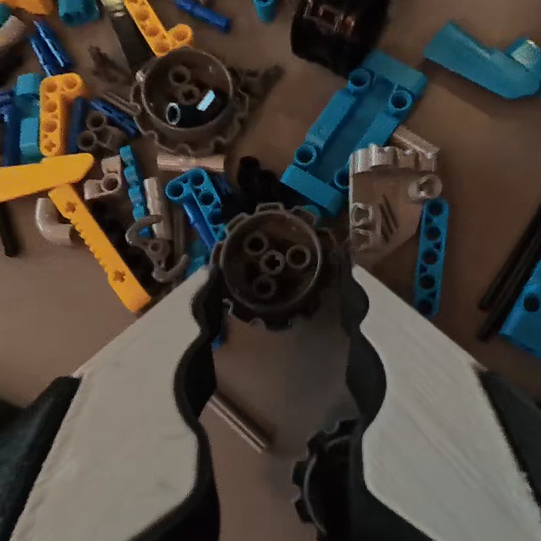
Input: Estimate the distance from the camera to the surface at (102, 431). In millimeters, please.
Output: In camera coordinates, the surface at (102, 431) has a depth of 80 mm.
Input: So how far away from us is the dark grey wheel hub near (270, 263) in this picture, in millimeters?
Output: In this image, the depth of the dark grey wheel hub near (270, 263) is roughly 141 mm.
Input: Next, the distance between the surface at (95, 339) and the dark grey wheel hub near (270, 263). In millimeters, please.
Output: The Euclidean distance from the surface at (95, 339) to the dark grey wheel hub near (270, 263) measures 75 mm.
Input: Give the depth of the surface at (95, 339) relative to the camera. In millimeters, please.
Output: From the viewpoint of this photo, the surface at (95, 339) is 177 mm away.
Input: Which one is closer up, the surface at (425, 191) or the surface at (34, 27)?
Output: Of the surface at (425, 191) and the surface at (34, 27), nearest the camera position is the surface at (425, 191).
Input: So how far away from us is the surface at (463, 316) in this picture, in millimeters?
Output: The camera sees the surface at (463, 316) at a depth of 159 mm.
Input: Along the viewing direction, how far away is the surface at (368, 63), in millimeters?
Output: Along the camera's viewing axis, the surface at (368, 63) is 180 mm out.
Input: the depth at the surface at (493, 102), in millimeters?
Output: The z-distance from the camera to the surface at (493, 102) is 176 mm.
